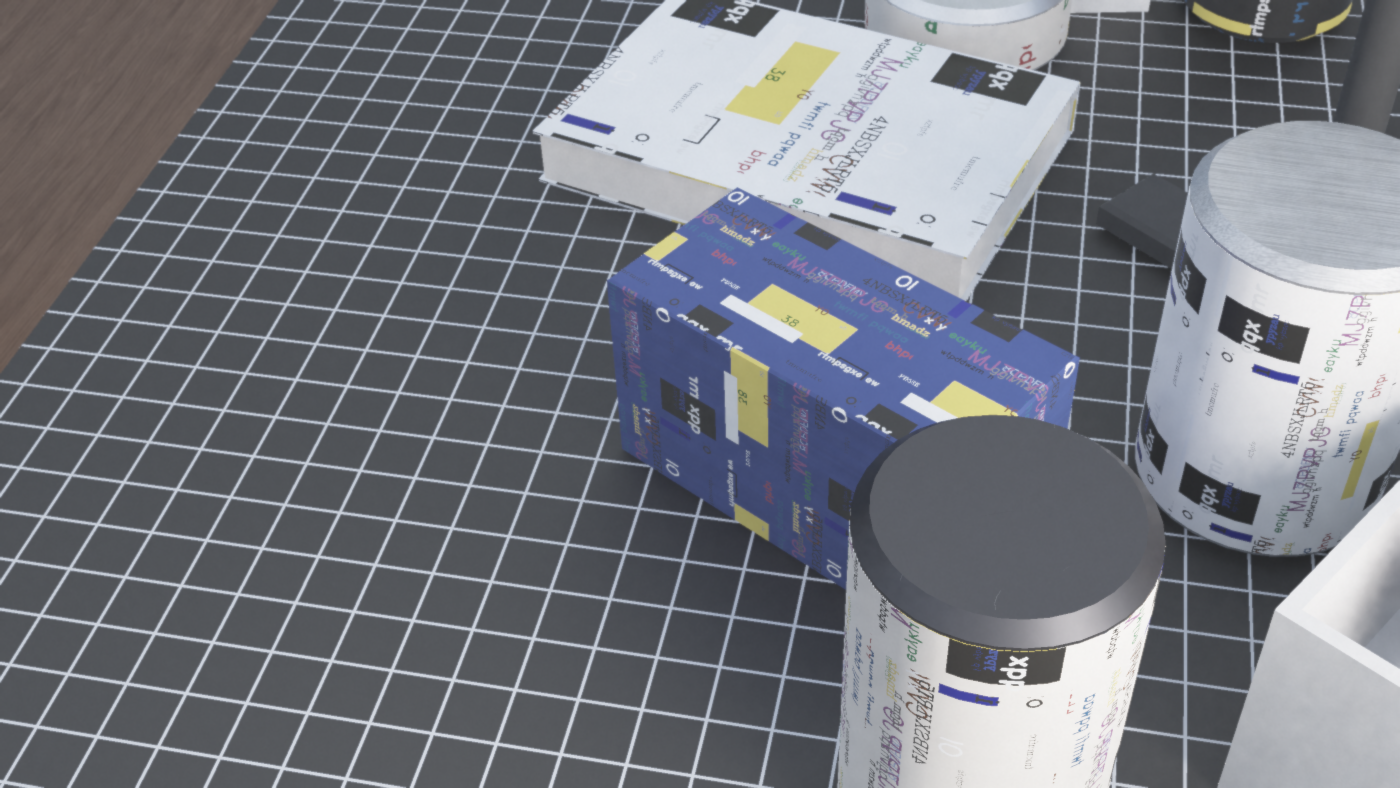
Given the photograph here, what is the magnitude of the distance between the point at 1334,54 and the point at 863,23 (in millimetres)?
195

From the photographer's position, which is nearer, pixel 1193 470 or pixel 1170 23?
pixel 1193 470

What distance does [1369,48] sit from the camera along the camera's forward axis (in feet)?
1.623

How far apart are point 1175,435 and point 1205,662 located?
0.066 m

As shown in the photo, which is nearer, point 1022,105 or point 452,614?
point 452,614

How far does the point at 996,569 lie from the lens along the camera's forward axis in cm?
34.0

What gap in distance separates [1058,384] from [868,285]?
0.207ft

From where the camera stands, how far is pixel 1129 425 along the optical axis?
0.539m

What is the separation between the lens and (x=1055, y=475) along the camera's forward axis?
1.174ft

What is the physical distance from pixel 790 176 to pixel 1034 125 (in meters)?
0.096

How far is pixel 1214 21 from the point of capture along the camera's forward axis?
0.699 meters

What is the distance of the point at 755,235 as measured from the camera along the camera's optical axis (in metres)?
0.501

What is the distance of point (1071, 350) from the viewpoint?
56.6 cm

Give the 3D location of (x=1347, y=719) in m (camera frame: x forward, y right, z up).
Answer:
(0.390, 0.151, -0.076)

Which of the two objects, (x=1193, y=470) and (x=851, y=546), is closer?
(x=851, y=546)

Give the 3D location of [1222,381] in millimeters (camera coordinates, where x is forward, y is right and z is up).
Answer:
(460, 144, 3)

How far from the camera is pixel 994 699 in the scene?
34.2 centimetres
